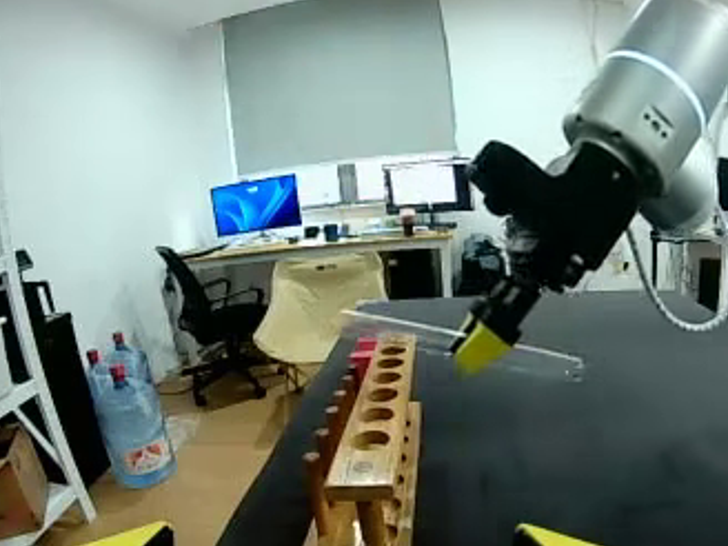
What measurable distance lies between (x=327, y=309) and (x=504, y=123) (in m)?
1.81

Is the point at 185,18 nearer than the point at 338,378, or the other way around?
the point at 338,378

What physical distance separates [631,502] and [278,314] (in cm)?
183.8

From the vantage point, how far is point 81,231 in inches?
82.74

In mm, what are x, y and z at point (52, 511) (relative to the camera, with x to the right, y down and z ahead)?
(-1056, 753, 1160)

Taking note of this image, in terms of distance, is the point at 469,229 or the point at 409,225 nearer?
the point at 409,225

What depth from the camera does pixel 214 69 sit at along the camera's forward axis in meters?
3.07

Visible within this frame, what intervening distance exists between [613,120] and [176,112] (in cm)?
317.9

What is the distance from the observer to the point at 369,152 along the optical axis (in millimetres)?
3050

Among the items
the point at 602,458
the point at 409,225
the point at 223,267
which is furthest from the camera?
the point at 223,267

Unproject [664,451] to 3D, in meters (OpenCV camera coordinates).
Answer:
(0.270, 0.143, 0.330)

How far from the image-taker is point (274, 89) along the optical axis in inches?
119.91

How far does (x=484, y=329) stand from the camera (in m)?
0.31

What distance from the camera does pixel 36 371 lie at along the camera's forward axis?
4.057ft

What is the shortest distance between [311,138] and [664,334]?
2776 millimetres

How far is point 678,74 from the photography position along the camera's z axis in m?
0.27

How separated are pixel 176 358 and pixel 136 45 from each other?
209.6 cm

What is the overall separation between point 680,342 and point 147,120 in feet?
9.63

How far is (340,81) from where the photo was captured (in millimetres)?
2973

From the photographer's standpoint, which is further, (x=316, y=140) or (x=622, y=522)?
(x=316, y=140)

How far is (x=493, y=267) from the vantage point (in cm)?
275.4

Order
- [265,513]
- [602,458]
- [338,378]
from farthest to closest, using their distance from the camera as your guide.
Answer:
[338,378] > [602,458] > [265,513]

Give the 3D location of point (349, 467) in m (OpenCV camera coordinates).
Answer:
(-0.007, 0.101, 0.230)
